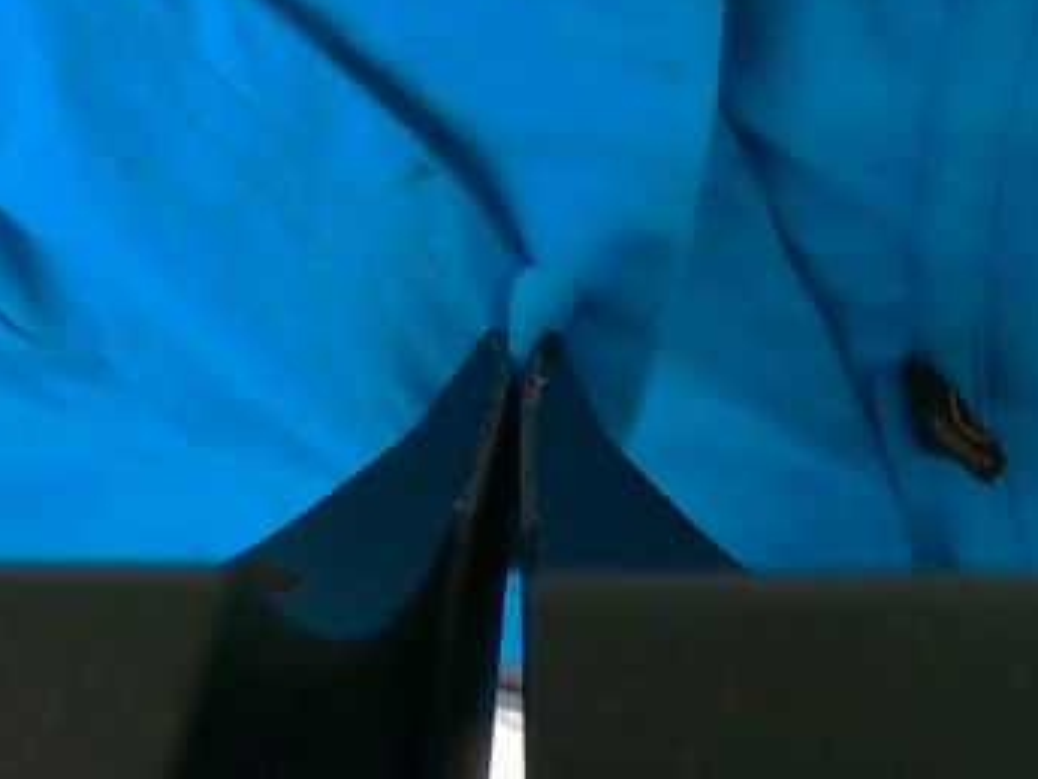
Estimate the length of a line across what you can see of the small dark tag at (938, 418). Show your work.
Actual size ≈ 2.1 cm
Edges: (903, 375), (991, 482)
Apparent size = √((991 - 903)² + (482 - 375)²) = 139 px
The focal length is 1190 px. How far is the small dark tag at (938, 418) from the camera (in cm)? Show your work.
Distance from the camera = focal length · actual size / apparent size = 1190 · 2.1 / 139 = 18.0 cm
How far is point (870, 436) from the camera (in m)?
0.190
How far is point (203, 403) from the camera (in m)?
0.243
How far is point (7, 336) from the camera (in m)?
0.256
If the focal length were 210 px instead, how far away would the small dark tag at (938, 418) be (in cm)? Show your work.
Distance from the camera = focal length · actual size / apparent size = 210 · 2.1 / 139 = 3.2 cm
